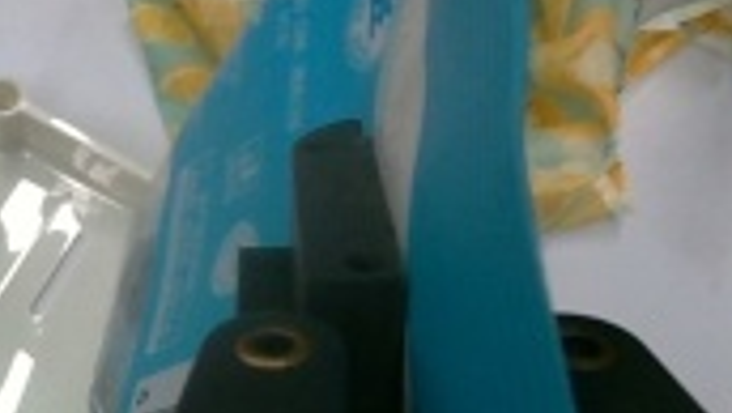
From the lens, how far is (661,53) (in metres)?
0.464

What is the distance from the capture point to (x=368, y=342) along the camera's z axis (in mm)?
83

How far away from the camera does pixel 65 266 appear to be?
352mm

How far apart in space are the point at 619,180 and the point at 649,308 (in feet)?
0.191

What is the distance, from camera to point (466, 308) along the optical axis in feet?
0.252

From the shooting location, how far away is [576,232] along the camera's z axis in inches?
16.82

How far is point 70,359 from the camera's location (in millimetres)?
343

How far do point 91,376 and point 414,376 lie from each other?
0.287m

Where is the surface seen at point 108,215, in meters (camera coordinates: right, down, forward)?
(-0.103, 0.003, 0.362)

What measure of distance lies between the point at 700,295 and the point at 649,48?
12.1 centimetres

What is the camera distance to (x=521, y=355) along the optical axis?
0.069 meters

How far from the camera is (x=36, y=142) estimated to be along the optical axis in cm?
34.7

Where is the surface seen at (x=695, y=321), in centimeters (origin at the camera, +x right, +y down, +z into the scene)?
(14.6, 5.1, 43.3)

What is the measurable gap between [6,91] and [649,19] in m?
0.315

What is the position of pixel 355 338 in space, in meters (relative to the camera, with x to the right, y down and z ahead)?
(-0.001, 0.011, 0.082)

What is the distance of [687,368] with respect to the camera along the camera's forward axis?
1.392 feet
